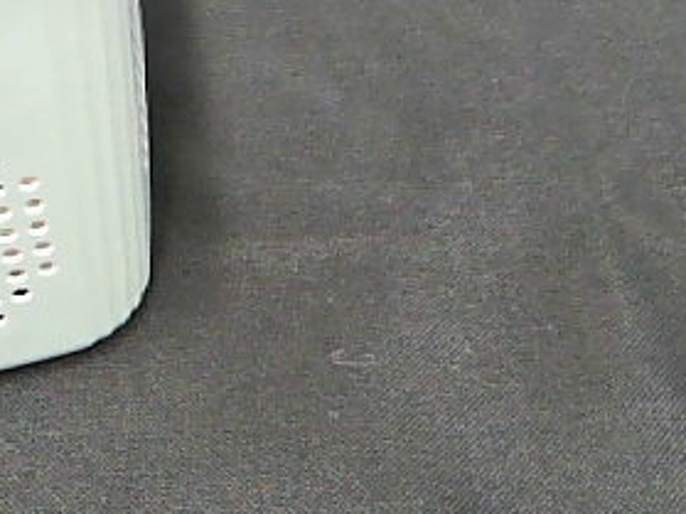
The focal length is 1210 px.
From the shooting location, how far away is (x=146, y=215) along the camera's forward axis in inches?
17.67

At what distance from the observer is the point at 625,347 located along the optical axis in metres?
0.46

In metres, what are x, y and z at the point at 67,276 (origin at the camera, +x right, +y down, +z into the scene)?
(-0.094, 0.007, 0.408)

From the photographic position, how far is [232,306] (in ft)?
1.52

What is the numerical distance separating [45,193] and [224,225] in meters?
0.13

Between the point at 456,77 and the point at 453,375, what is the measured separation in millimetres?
169

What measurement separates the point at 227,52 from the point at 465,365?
205 millimetres

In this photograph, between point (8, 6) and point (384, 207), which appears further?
point (384, 207)

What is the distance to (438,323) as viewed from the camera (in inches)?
18.23

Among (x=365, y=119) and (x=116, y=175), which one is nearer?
(x=116, y=175)

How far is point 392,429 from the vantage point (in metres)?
0.43

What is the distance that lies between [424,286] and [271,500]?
0.368 ft

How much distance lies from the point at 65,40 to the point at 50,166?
0.151ft

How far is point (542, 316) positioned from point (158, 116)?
191mm

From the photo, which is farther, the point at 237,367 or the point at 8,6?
the point at 237,367

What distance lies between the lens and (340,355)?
1.481 feet

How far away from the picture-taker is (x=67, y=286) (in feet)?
1.35

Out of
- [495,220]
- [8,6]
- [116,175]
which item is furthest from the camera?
[495,220]

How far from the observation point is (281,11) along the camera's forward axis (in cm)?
59.1

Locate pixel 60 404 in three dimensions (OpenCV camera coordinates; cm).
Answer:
(-10.2, 5.3, 43.1)

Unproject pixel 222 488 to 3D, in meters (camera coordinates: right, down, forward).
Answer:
(-0.041, 0.079, 0.410)

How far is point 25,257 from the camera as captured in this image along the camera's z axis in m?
0.39

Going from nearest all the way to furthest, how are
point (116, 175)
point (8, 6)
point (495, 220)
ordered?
point (8, 6) → point (116, 175) → point (495, 220)
